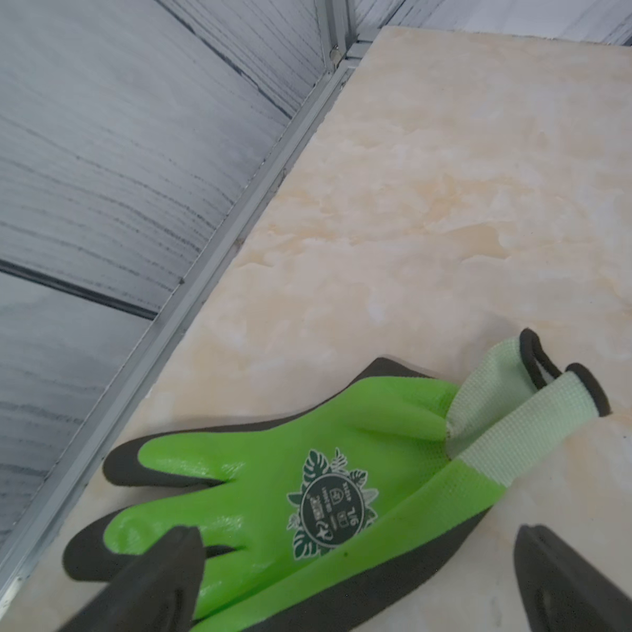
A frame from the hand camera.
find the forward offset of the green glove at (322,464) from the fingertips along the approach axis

About 5.6 cm.

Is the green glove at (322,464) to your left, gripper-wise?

Yes.

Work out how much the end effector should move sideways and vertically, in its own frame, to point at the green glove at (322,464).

Left by 1.1 cm and down by 3.4 cm.

